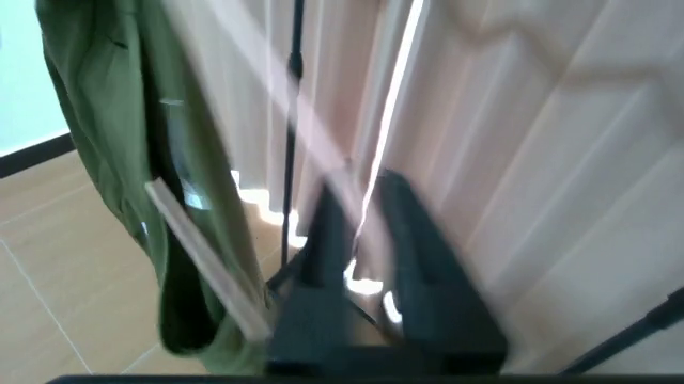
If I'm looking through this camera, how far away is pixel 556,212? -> 0.66 m
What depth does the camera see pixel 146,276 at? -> 1.22 m
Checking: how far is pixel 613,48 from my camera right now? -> 0.50 m
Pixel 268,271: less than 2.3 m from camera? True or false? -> true
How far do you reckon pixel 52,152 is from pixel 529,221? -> 1.94 m
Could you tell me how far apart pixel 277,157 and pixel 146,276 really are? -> 0.62 m
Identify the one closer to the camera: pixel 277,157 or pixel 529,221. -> pixel 529,221
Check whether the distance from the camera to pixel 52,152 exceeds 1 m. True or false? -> true
